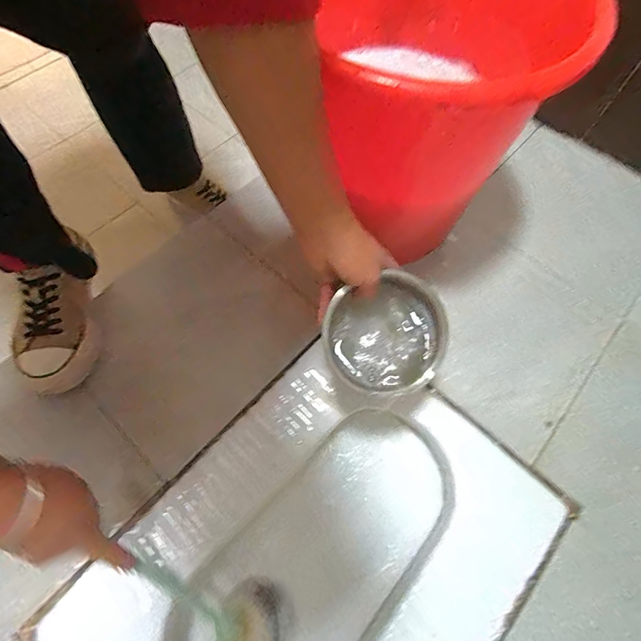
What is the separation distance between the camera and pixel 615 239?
62.7cm

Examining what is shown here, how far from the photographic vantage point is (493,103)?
1.021 ft

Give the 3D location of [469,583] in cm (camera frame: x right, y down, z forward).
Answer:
(17.1, 30.2, 43.4)

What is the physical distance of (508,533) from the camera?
0.454 meters

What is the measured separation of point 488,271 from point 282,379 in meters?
0.375

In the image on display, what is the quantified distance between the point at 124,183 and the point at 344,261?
744 mm

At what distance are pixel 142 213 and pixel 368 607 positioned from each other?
87.9cm

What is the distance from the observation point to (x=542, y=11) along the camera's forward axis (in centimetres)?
43.7

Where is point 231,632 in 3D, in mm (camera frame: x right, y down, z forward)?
(-109, 381, 463)

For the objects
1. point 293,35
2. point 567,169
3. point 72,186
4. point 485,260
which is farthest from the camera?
point 72,186

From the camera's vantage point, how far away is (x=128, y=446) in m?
0.482

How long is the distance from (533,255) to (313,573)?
0.593m

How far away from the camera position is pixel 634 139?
0.828 m

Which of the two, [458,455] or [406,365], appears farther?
[458,455]

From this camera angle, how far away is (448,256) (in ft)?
2.010

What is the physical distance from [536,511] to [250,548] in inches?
15.25

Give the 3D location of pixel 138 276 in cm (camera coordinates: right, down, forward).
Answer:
(-27.6, -6.6, 57.2)

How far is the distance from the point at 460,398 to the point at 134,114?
68.6cm

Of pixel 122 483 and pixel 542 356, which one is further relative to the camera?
pixel 542 356

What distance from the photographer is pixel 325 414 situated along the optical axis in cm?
51.1

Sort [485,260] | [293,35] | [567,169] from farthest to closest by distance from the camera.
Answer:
1. [567,169]
2. [485,260]
3. [293,35]

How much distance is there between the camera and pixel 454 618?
1.368ft

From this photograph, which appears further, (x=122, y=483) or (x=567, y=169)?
(x=567, y=169)
